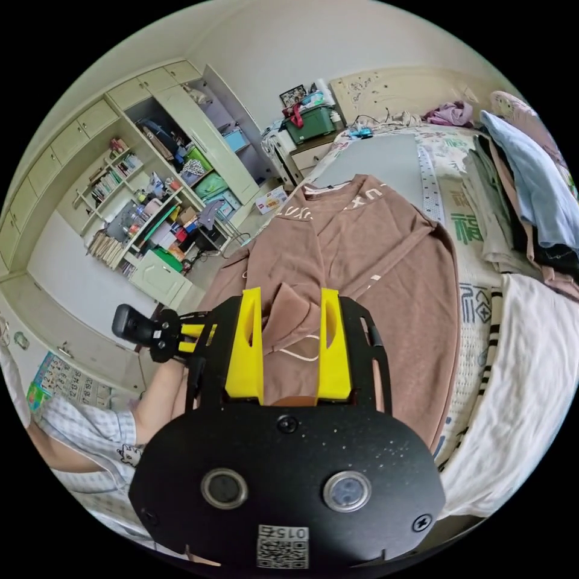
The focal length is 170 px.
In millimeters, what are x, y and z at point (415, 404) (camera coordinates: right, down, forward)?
(171, 151, 159)

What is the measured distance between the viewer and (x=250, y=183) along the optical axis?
2.315 metres

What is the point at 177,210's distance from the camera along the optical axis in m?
1.870

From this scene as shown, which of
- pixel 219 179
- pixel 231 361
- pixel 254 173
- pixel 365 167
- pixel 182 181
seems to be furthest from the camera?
pixel 254 173

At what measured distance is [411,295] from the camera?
0.789ft

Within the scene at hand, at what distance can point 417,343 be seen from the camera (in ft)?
0.659

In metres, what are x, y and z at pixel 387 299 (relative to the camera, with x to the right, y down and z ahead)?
(0.169, 0.011, 0.260)

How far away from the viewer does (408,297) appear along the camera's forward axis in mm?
242

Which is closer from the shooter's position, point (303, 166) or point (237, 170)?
point (303, 166)

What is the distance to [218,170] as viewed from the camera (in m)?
1.856

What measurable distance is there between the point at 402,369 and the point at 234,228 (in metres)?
2.294

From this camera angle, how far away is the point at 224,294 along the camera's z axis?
0.492m

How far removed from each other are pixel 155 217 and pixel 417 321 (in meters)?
2.494

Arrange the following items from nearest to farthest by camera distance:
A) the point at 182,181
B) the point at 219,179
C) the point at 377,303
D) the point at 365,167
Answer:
the point at 377,303 → the point at 365,167 → the point at 182,181 → the point at 219,179

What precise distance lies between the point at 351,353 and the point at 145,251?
8.137 ft

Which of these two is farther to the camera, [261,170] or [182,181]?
[261,170]

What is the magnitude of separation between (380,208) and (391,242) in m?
0.142

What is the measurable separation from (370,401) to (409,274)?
11.45 inches

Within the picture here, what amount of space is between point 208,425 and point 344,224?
478 millimetres

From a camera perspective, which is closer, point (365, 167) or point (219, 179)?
point (365, 167)

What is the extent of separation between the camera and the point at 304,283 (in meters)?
0.367

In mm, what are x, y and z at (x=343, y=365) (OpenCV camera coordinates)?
(24, 32, 68)

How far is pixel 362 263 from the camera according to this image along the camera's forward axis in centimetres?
32.3
